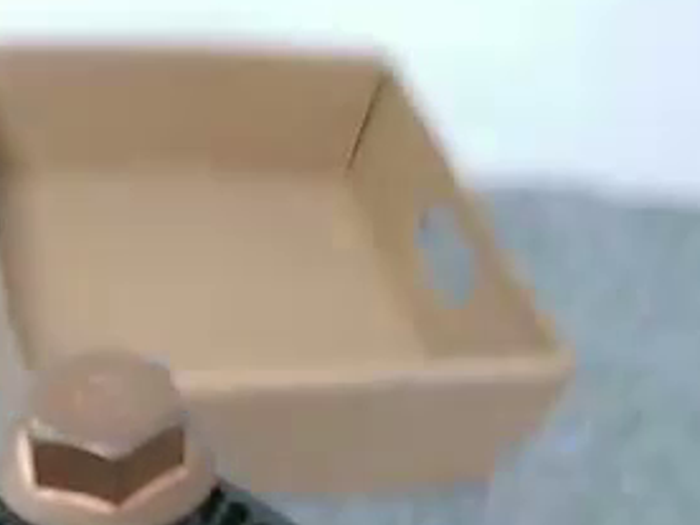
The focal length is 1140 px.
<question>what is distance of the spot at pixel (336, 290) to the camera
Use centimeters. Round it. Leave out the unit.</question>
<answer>50</answer>
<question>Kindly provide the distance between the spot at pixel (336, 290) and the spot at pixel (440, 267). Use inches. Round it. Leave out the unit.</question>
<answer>2</answer>
